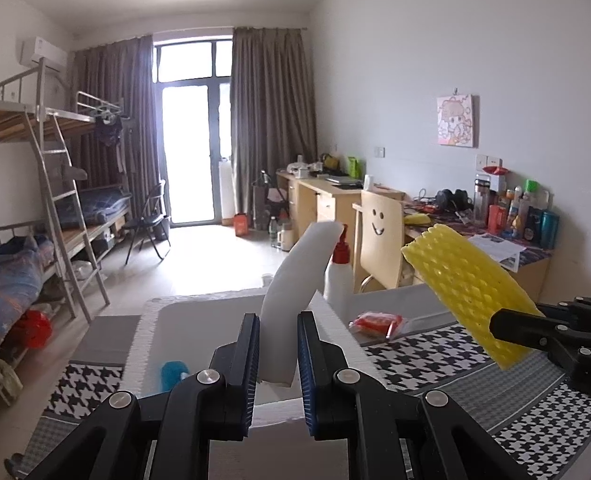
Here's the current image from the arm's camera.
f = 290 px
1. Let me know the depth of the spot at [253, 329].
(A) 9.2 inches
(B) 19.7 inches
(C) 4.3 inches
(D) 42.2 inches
(C) 4.3 inches
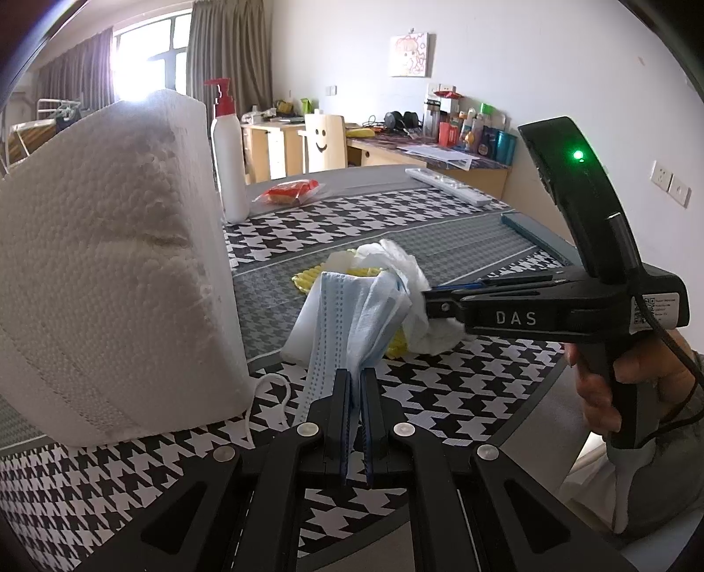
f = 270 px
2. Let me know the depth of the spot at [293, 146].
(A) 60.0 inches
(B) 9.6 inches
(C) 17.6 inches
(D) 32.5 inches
(A) 60.0 inches
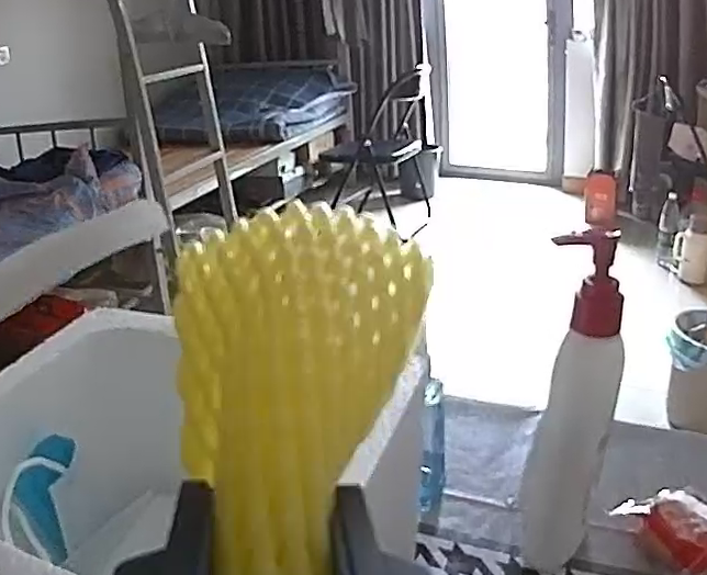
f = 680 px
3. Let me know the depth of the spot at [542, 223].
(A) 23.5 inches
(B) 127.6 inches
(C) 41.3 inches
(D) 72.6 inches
(B) 127.6 inches
